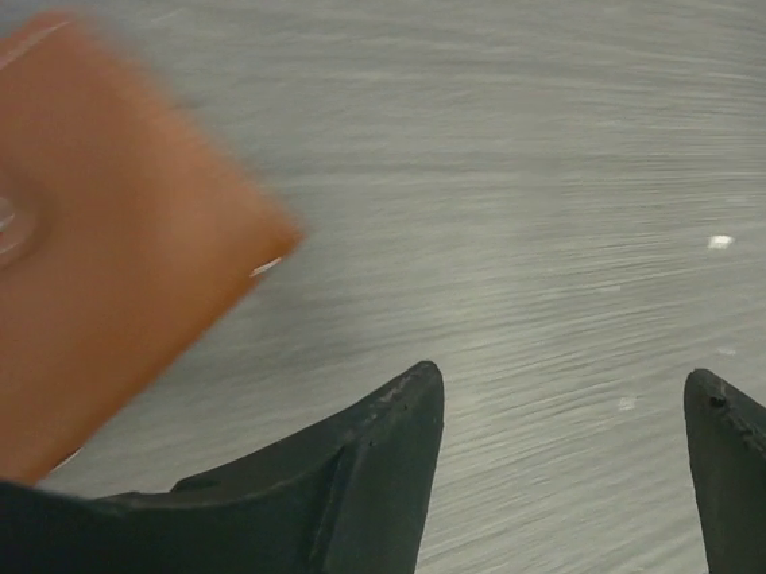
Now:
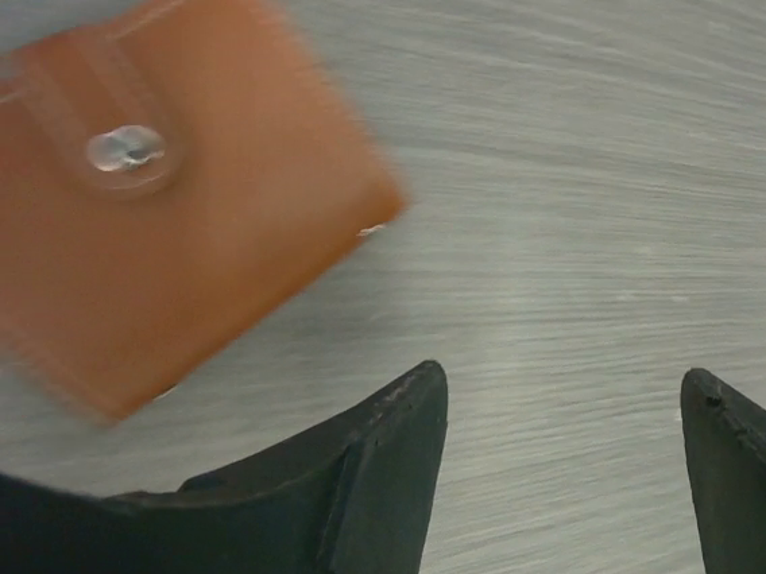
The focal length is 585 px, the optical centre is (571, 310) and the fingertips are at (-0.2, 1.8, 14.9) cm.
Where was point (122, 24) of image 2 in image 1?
out of view
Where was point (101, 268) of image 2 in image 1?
out of view
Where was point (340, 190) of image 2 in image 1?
[222, 233]
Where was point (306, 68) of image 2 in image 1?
[162, 113]
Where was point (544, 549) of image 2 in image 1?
[498, 555]
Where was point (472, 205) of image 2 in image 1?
[376, 226]
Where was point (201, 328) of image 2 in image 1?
[91, 390]
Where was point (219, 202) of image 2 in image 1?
[88, 262]
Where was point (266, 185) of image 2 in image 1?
[138, 237]
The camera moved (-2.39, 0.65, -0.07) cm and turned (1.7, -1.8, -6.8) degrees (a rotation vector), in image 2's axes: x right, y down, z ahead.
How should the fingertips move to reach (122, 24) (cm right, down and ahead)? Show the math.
Same point in image 1: out of view, so can't triangulate
Estimated depth ~ 13.7 cm
Right of the camera ~ -10.7 cm
Down from the camera ~ -6.8 cm
From the fingertips = (right, down, depth) - fingertips = (-10.7, -6.8, 13.7) - (-0.2, 1.8, 14.9) = (-10.5, -8.6, -1.2) cm
Between the fingers? no
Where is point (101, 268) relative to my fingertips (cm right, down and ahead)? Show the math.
Same point in image 1: out of view, so can't triangulate
Estimated depth ~ 14.2 cm
Right of the camera ~ -11.6 cm
Down from the camera ~ -1.0 cm
From the fingertips = (right, down, depth) - fingertips = (-11.6, -1.0, 14.2) - (-0.2, 1.8, 14.9) = (-11.4, -2.8, -0.7) cm
Between the fingers? no
